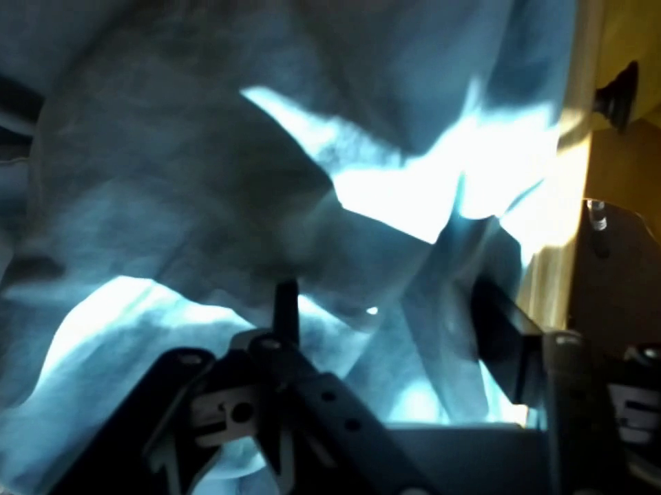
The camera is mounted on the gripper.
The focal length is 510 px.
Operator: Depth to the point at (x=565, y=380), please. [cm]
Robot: Around 10.3 centimetres
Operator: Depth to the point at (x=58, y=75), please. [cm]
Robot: Around 22.6 centimetres
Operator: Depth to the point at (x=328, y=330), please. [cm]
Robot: Around 16.5 centimetres
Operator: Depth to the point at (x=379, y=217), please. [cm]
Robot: Around 15.0 centimetres
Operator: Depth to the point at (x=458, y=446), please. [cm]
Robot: Around 9.3 centimetres
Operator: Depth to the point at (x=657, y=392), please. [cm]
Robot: Around 11.5 centimetres
